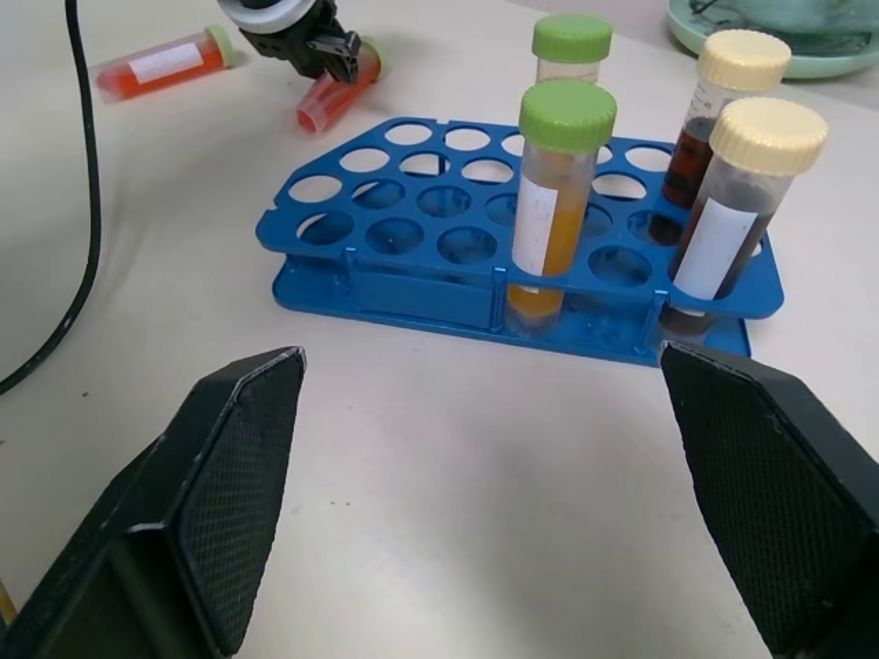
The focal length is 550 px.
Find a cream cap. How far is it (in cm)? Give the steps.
Location: (743, 61)
Endpoints: (703, 50), (783, 70)
Span in pixels = √((783 - 703)² + (70 - 50)²) = 82 px
Real span ≈ 3.2 cm
Distance = focal length · real span / span in pixels = 550 · 3.2 / 82 = 21.5 cm
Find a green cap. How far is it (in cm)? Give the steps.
Location: (569, 116)
Endpoints: (521, 108), (613, 122)
Span in pixels = √((613 - 521)² + (122 - 108)²) = 93 px
Real span ≈ 3.2 cm
Distance = focal length · real span / span in pixels = 550 · 3.2 / 93 = 18.9 cm
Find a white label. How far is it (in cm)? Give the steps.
Location: (721, 229)
Endpoints: (693, 238), (734, 259)
Span in pixels = √((734 - 693)² + (259 - 238)²) = 46 px
Real span ≈ 1.7 cm
Distance = focal length · real span / span in pixels = 550 · 1.7 / 46 = 20.3 cm
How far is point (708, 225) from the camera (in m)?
0.203
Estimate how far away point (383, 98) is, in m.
0.432
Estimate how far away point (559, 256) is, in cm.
22.7
